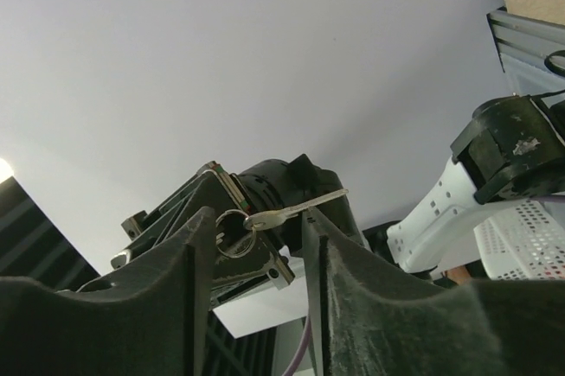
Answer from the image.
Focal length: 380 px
the thin metal key distance (gripper tips) - 4.8 cm
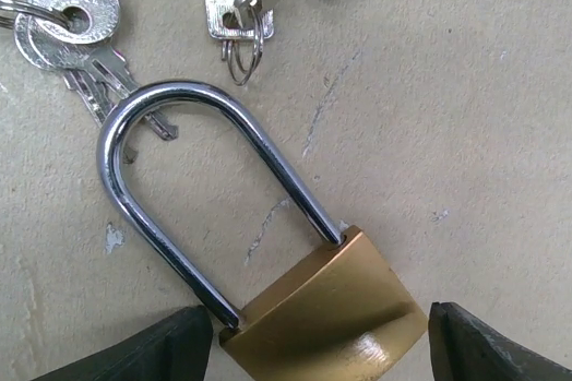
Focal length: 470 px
the brass padlock seen at (322, 333) distance (gripper tips) - 0.7 cm
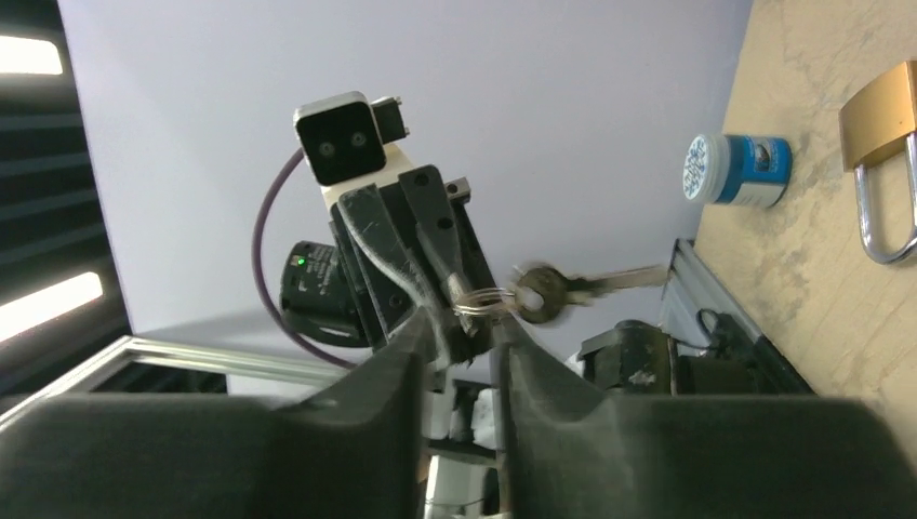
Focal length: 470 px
the brass padlock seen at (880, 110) distance (gripper tips) - 30.5 cm
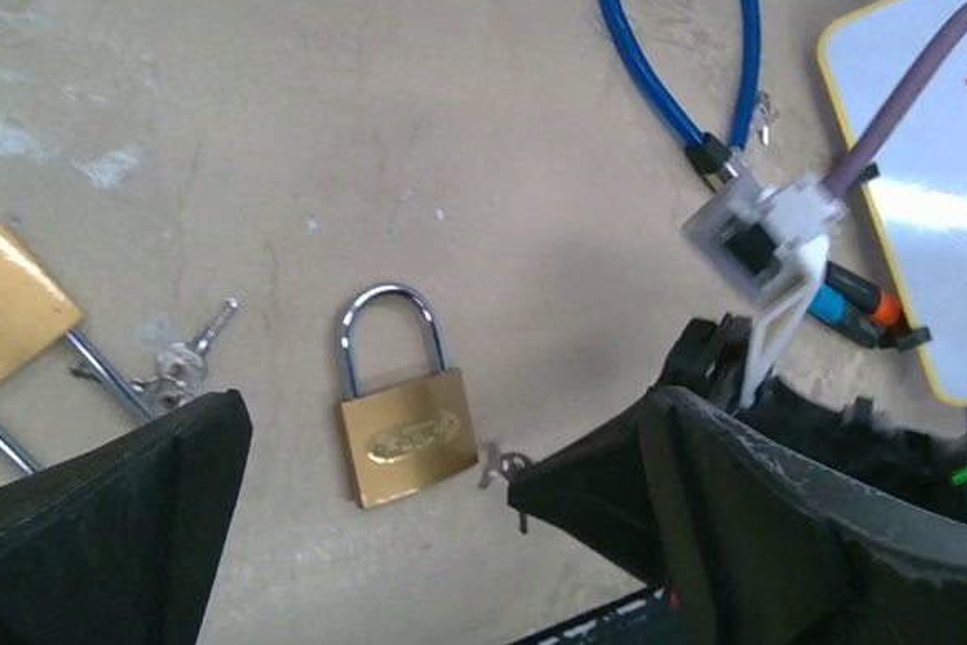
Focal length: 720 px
the padlock distance (gripper tips) - 19.7 cm
